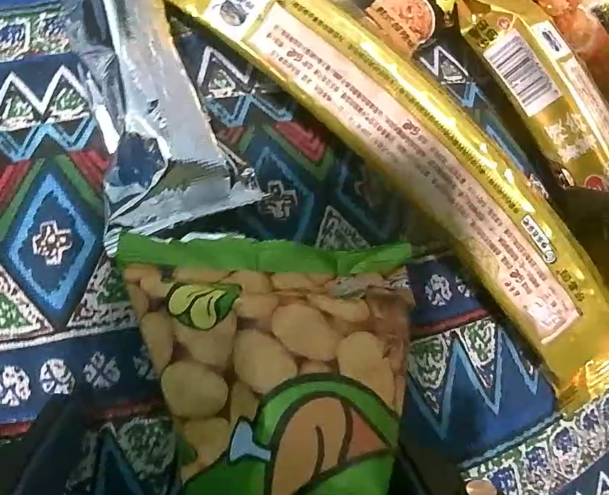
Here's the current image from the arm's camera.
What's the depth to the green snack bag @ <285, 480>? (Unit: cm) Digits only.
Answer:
7.7
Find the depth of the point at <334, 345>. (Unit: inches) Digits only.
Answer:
3.7
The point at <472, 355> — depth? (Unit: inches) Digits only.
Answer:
6.0
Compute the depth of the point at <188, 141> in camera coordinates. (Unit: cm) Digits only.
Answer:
11.7
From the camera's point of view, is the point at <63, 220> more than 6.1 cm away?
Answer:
Yes.
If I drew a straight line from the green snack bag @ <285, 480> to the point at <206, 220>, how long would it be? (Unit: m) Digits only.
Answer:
0.082
